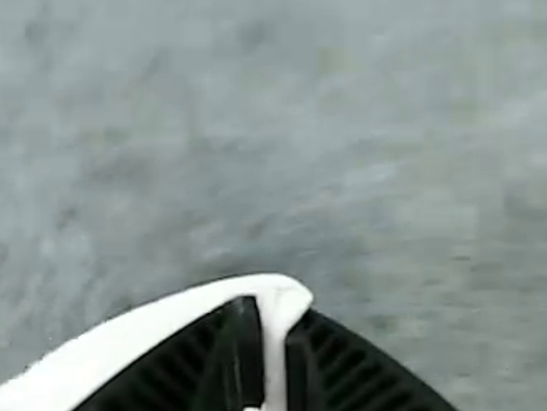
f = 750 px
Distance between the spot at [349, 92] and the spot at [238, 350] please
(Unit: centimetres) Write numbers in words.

Five centimetres

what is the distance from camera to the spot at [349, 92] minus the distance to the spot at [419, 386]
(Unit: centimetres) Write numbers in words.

Four centimetres

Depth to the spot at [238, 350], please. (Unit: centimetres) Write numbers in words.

Twelve centimetres

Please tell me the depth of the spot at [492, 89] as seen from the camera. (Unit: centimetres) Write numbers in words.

Fourteen centimetres

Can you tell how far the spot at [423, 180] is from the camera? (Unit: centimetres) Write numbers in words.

Fifteen centimetres

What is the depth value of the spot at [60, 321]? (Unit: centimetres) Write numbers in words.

Seventeen centimetres

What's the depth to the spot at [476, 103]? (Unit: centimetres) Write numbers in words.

Fourteen centimetres

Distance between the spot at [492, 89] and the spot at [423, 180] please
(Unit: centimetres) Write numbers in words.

Two centimetres

